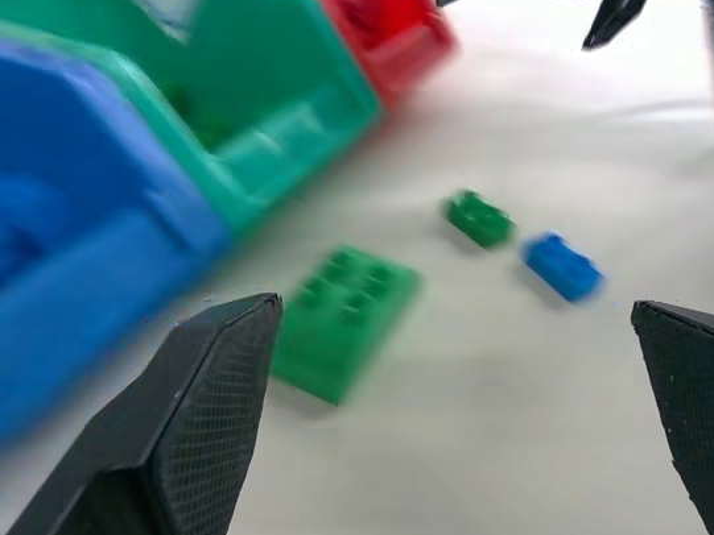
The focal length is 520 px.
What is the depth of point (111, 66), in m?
0.153
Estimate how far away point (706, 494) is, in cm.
7.6
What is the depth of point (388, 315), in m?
0.176
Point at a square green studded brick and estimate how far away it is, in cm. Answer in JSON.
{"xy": [347, 306], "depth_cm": 16.3}
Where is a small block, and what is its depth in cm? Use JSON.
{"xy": [568, 270], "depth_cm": 20.7}
